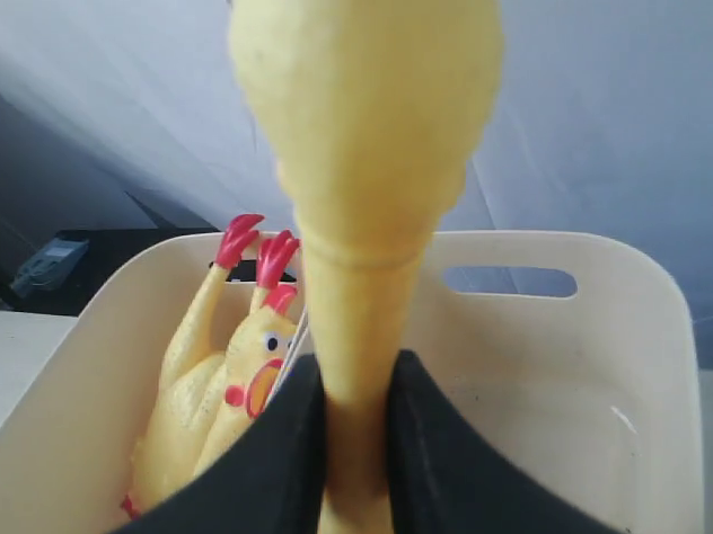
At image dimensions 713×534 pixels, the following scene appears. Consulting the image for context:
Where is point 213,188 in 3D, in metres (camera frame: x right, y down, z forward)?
(-0.171, -0.094, 0.663)

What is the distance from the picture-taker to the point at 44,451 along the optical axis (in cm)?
37.3

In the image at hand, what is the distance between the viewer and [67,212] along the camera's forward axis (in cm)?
114.8

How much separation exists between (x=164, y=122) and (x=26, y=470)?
1.182 ft

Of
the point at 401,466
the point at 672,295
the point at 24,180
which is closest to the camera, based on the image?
the point at 401,466

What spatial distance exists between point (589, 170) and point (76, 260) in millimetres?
1038

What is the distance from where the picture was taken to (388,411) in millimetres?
102

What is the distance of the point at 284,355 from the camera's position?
304 millimetres

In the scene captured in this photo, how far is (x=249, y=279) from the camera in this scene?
1.283ft

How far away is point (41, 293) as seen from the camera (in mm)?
1119

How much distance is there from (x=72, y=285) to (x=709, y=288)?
1048 mm

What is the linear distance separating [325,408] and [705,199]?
409mm

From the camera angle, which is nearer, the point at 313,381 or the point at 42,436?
the point at 313,381

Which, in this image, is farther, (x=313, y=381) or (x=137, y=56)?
(x=137, y=56)

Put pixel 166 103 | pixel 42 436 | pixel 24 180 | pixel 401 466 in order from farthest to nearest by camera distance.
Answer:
pixel 24 180 → pixel 166 103 → pixel 42 436 → pixel 401 466

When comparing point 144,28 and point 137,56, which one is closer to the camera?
point 144,28

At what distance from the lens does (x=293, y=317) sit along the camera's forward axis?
0.322 meters

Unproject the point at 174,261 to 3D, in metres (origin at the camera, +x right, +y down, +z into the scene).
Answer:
(-0.142, -0.004, 0.435)

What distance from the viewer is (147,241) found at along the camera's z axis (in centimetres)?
109.2

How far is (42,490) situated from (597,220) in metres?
0.452

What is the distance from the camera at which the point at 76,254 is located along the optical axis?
3.743 ft

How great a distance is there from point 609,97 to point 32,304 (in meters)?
1.104

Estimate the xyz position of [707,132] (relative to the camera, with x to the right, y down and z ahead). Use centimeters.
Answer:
(22.9, -8.8, 36.4)
